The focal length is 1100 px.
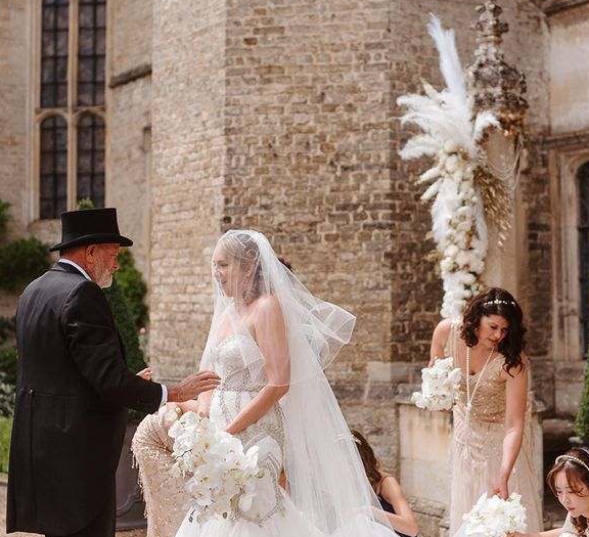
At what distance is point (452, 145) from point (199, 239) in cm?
376

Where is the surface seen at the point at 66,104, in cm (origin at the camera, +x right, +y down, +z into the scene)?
(-392, -282, 1900)

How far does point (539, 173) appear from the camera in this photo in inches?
466

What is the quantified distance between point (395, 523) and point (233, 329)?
61.4 inches

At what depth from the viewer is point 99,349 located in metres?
4.44

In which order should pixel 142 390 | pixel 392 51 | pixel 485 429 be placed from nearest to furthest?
pixel 142 390
pixel 485 429
pixel 392 51

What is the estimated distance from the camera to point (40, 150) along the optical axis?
755 inches

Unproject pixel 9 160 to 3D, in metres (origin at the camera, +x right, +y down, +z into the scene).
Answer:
(-4.88, -1.86, 18.94)

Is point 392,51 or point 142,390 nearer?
point 142,390

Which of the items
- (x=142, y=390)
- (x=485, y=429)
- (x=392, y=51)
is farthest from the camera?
(x=392, y=51)

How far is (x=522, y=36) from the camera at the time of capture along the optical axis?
1181cm

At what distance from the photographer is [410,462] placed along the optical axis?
31.9 ft

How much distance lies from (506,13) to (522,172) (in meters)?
2.42

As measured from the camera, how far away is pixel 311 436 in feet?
17.0

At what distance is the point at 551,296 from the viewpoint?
39.0ft

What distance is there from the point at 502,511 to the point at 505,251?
4.34 meters

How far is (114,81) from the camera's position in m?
17.8

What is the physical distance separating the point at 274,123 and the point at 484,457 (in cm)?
582

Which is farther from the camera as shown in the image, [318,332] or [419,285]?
[419,285]

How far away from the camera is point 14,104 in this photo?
19.0 m

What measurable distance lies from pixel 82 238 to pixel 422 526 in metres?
5.48

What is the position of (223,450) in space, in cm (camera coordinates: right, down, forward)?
(-30, 76, 464)

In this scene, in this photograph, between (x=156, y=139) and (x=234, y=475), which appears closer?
(x=234, y=475)
